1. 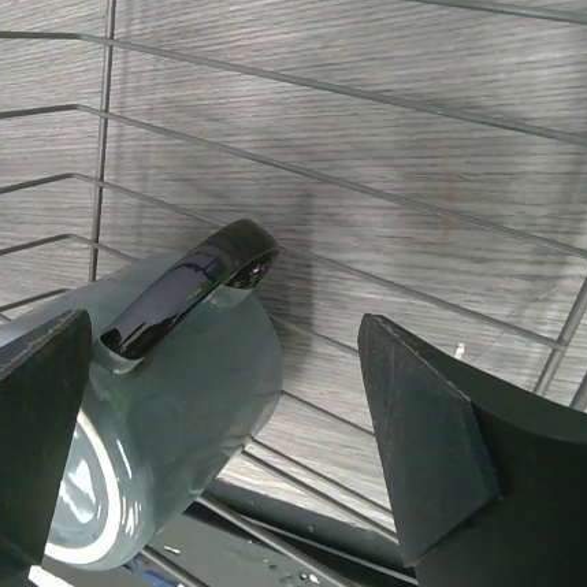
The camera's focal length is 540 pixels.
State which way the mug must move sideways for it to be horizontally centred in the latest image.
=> right
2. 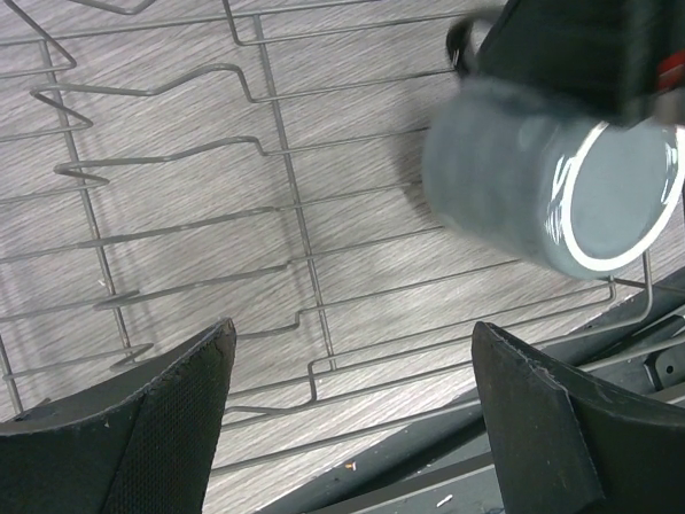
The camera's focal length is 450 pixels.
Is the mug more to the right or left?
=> right
